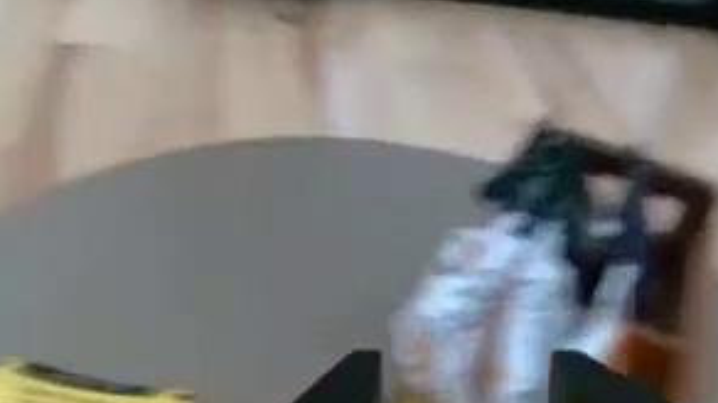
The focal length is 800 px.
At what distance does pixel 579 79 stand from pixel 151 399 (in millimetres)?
358

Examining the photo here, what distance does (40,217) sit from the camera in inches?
12.80

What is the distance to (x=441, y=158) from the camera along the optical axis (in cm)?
40.7

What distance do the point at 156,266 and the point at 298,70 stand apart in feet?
0.615

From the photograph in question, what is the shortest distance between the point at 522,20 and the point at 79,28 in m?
0.299

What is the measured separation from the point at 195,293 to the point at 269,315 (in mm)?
29

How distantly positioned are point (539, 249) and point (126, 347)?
5.71 inches

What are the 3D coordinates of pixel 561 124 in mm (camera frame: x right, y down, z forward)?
(118, -44, 459)

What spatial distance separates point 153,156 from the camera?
37.3cm

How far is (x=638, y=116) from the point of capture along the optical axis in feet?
1.576

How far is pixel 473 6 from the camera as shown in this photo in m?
0.584

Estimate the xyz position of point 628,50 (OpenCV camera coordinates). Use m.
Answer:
(0.192, -0.107, 0.565)

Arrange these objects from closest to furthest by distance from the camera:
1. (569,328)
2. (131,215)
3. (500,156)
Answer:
(569,328), (131,215), (500,156)

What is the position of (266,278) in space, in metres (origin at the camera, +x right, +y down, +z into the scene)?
(-0.036, 0.031, 0.315)

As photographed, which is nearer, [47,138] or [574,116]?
[47,138]

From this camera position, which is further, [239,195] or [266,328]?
[239,195]

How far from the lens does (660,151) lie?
0.450 metres

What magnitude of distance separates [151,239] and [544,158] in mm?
158

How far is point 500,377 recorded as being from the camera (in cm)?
19.8

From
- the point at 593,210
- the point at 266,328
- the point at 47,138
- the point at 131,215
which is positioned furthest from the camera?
the point at 47,138

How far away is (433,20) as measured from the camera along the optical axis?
551 millimetres

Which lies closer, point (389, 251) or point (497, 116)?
point (389, 251)

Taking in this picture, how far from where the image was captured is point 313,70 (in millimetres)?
466
